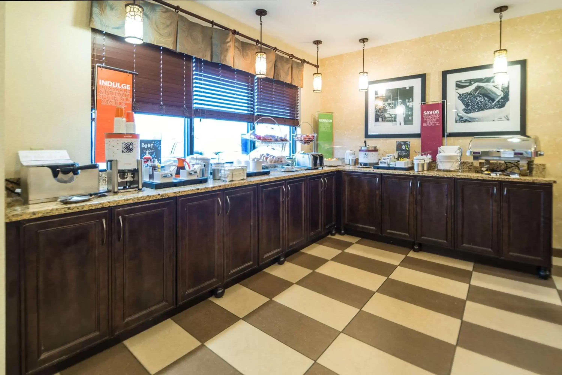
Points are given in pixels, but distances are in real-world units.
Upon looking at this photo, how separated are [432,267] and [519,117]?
202cm

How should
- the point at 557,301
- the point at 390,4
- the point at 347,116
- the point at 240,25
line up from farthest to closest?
1. the point at 347,116
2. the point at 390,4
3. the point at 557,301
4. the point at 240,25

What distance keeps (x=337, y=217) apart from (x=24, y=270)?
3390 millimetres

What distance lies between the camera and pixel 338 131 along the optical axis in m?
4.82

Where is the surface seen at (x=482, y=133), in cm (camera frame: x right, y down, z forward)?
(246, -66, 363)

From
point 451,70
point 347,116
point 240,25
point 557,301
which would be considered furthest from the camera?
point 347,116

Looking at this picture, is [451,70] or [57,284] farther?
[451,70]

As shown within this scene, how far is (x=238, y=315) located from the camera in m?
2.22

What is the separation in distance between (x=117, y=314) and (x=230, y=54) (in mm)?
2686

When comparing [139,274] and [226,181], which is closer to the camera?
[139,274]

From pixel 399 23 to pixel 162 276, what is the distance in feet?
12.0

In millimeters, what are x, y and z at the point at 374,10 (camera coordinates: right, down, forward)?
(982, -1846, 3113)

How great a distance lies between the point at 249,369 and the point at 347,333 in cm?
70

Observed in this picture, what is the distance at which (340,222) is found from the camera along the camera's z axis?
4.17m

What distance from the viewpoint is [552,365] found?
5.64 feet

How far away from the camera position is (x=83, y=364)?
5.70 feet

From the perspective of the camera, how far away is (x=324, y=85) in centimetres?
494

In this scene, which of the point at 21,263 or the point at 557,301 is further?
the point at 557,301

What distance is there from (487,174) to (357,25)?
220 cm

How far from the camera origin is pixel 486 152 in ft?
10.7

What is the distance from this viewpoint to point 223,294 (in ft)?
8.25

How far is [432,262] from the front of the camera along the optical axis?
324 centimetres

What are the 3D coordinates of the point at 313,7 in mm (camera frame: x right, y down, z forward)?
(287, -1587, 2617)
